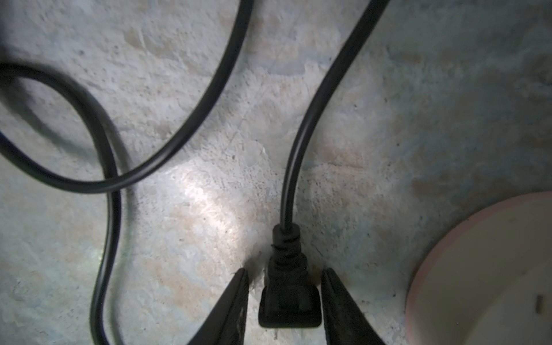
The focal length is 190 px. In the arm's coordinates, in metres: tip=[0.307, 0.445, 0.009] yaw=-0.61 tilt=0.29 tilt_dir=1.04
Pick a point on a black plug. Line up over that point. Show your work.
Black plug: pixel (288, 295)
Spot straight below the gripper: (281, 281)
Error right in the image ≈ 0.004 m
Error up in the image ≈ 0.005 m (measured in the arm's xy plane; from this camera angle, the point appears below the landing spot)
Image right, in the arm's axes = (cos(yaw), sin(yaw)) = (cos(-0.61), sin(-0.61)) = (0.820, -0.573)
Image up, in the arm's axes = (-sin(yaw), cos(yaw)) = (0.573, 0.820)
Move = error right * image right + error up * image up = 0.004 * (0.820, -0.573) + 0.005 * (0.573, 0.820) = (0.006, 0.002) m
Target = tip + move = (0.307, 0.445) + (0.006, 0.002) = (0.313, 0.447) m
Distance to move = sqrt(0.006^2 + 0.002^2) = 0.006 m
Lined up before moving (within 0.02 m)? 0.006 < 0.02, so yes
